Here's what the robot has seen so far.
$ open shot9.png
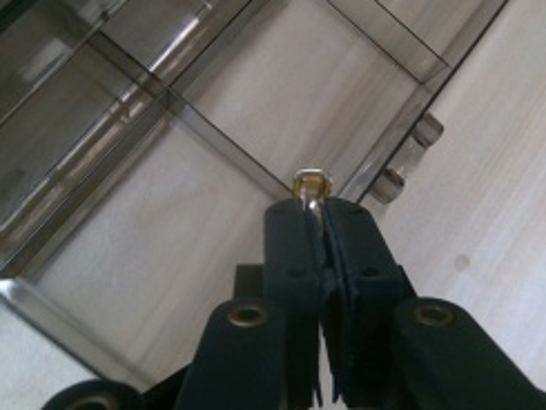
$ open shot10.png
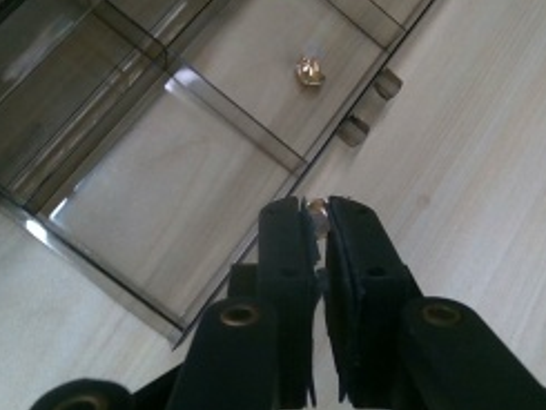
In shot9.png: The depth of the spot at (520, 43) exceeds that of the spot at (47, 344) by 5.1 cm.
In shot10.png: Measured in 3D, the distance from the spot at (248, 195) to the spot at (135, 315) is 6.1 cm.
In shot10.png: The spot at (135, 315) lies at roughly 17.3 cm from the camera.
